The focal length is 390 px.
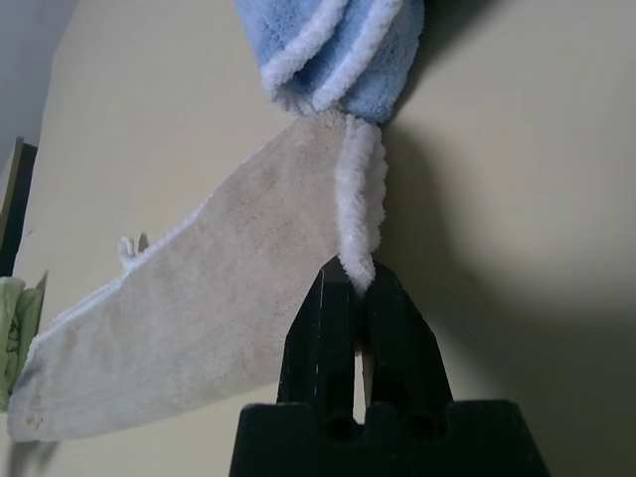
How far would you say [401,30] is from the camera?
0.473ft

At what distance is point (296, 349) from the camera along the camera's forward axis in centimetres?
9.1

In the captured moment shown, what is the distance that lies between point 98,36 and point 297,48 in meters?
0.789

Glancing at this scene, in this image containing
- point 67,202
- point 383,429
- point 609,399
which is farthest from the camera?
point 67,202

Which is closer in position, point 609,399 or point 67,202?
point 609,399

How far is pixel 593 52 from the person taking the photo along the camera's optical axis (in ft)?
0.387

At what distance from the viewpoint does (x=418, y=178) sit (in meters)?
0.151

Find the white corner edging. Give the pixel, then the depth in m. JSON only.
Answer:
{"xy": [360, 198], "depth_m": 0.134}

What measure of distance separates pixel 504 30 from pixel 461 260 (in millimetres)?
87

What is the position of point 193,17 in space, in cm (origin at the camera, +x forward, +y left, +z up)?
(38.6, 12.0, 22.5)

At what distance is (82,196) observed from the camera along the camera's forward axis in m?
0.520

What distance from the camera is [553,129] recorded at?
121 mm

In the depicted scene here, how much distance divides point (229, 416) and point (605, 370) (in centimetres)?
15.3

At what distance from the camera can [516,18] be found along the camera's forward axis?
13.8 centimetres

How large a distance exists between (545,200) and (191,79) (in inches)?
12.59

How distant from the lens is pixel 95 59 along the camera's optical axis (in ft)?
2.310

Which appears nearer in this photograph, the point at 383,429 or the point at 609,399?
the point at 383,429

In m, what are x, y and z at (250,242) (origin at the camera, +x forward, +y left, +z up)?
(0.193, 0.031, -0.001)
